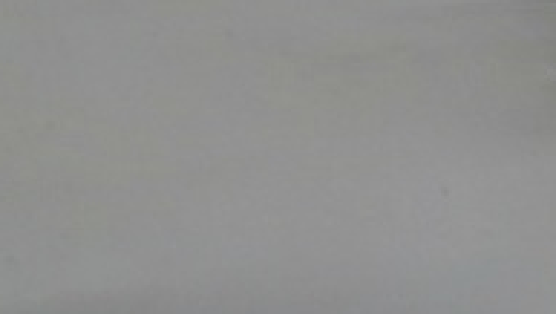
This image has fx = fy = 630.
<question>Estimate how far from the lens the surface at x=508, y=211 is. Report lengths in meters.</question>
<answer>0.219 meters</answer>
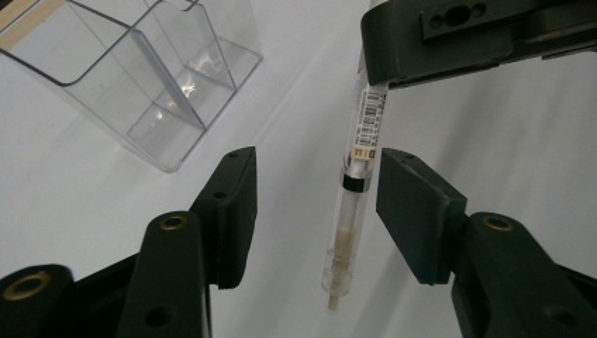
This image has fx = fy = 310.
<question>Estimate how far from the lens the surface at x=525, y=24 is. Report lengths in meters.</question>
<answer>0.080 meters</answer>
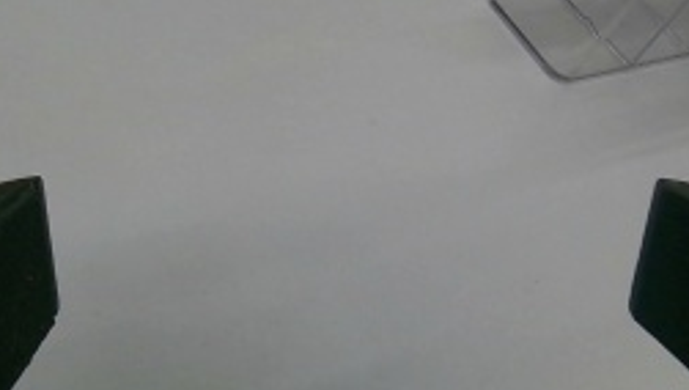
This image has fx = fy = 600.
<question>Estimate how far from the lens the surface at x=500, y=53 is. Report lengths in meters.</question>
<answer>0.266 meters</answer>
